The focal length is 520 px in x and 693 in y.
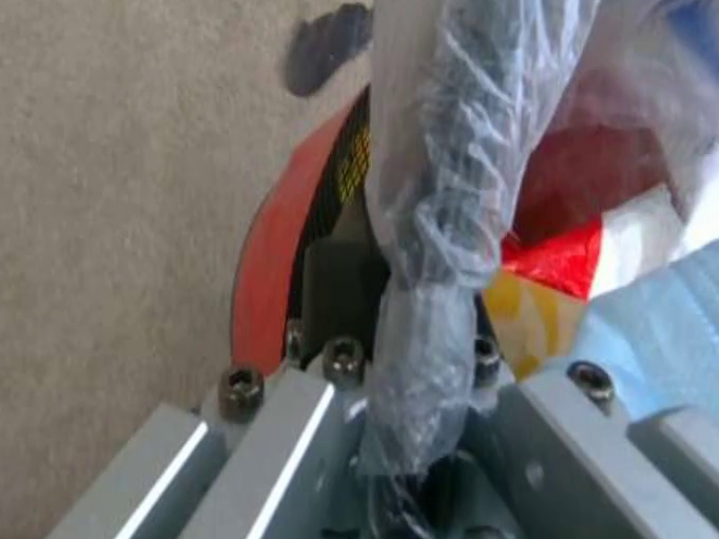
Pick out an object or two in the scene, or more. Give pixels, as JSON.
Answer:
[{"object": "red-and-yellow wrapper", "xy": [563, 262]}, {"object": "red wall", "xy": [271, 251]}]

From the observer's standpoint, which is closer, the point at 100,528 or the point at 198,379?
the point at 100,528

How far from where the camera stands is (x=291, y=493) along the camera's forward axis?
0.240 feet

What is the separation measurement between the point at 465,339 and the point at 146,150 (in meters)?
0.30

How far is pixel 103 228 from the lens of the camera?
32.3cm

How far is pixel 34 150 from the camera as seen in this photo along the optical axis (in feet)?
0.98

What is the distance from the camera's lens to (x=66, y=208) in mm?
309

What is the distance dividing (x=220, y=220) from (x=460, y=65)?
311mm

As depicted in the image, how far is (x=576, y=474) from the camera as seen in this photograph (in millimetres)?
74

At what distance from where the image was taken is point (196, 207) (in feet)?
1.19

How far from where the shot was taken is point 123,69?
0.33 metres

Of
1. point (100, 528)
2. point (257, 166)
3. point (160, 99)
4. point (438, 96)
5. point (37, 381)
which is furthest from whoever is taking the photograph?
point (257, 166)

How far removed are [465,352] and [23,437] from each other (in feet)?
0.98

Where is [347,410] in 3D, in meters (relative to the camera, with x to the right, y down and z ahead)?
(-0.002, 0.019, 0.092)

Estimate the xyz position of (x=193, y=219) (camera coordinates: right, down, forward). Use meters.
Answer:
(-0.119, -0.027, 0.360)

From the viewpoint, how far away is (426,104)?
0.291 ft

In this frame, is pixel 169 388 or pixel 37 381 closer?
pixel 37 381

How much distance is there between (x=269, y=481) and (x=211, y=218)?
0.32 meters
